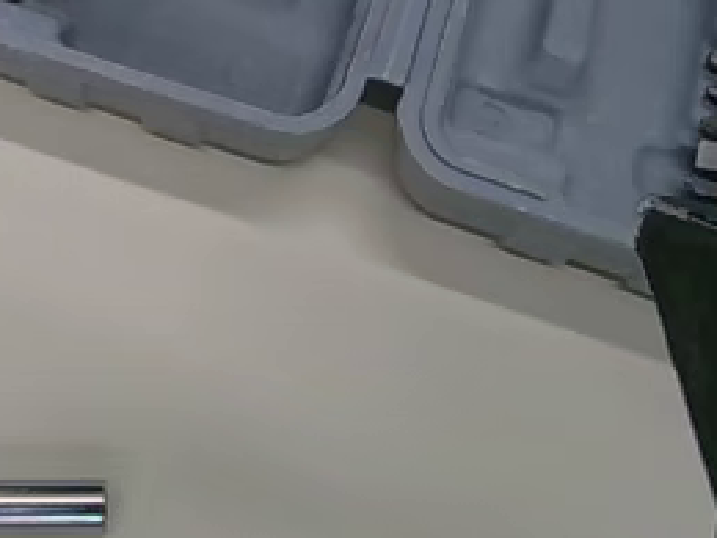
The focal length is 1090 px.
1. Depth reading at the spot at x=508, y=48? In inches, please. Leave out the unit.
9.2
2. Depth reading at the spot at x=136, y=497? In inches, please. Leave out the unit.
7.7
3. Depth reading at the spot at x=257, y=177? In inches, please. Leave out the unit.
8.7
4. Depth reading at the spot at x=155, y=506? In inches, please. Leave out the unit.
7.7
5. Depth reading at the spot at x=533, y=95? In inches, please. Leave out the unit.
9.1
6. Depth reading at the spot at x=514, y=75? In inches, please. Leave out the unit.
9.1
